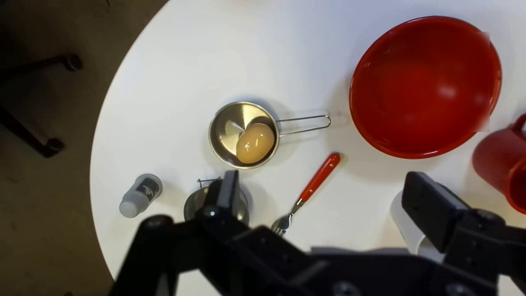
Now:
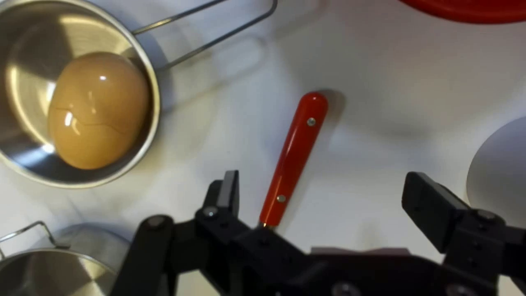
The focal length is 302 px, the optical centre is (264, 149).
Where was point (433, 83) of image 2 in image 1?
[385, 161]
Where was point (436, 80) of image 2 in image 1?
[387, 161]
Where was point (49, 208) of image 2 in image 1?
[214, 169]
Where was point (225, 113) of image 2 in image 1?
[298, 151]
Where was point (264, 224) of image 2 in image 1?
[300, 199]
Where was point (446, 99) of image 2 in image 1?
[390, 169]
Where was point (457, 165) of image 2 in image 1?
[389, 197]
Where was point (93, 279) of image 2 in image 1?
hidden
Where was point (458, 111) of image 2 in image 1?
[394, 175]
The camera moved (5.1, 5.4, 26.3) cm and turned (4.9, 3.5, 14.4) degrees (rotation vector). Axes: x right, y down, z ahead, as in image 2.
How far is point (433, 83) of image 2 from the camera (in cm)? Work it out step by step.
Same point in image 1: (385, 161)
Lens distortion: small
Corrected for the turn = (385, 161) rotated by (-4.9, -3.5, -14.4) degrees = (367, 158)
Disparity in y = 158 - 83 = 75 px
Pixels from centre = 158 - 149 = 9 px
Depth = (focal length * move down - pixels from centre * move ahead) / disparity = (302 * 5.4 - 9 * 26.3) / 75 = (1630.8 - 236.7) / 75 = 1394.1 / 75 = 18.6 cm
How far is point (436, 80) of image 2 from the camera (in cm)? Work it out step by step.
Same point in image 1: (387, 161)
Lens distortion: small
Corrected for the turn = (387, 161) rotated by (-4.9, -3.5, -14.4) degrees = (369, 158)
Disparity in y = 158 - 80 = 78 px
Pixels from centre = 158 - 149 = 9 px
Depth = (focal length * move down - pixels from centre * move ahead) / disparity = (302 * 5.4 - 9 * 26.3) / 78 = (1630.8 - 236.7) / 78 = 1394.1 / 78 = 17.9 cm
